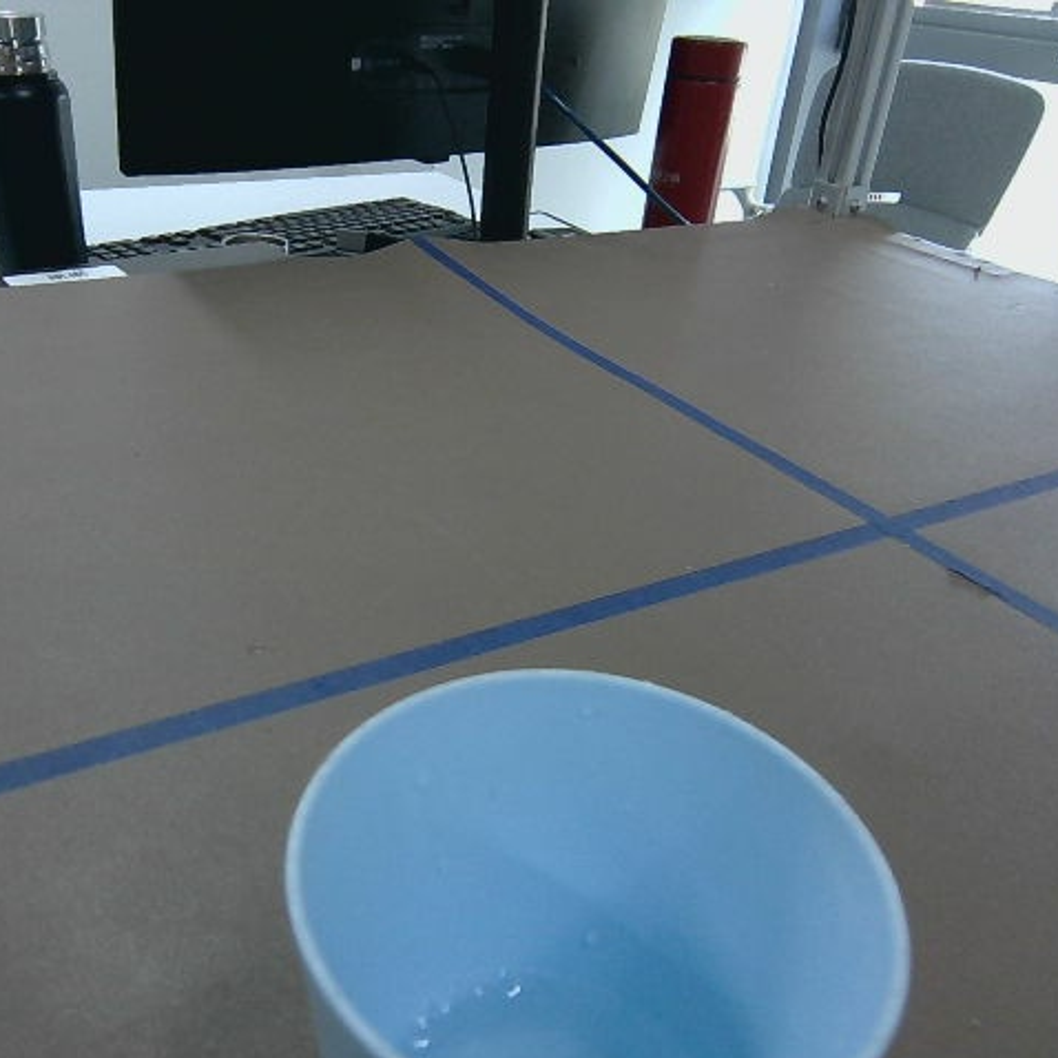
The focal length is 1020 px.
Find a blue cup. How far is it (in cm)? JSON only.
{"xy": [550, 864], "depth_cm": 20.2}
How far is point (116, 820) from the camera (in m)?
0.244
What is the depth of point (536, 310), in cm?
59.9
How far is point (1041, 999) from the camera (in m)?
0.214
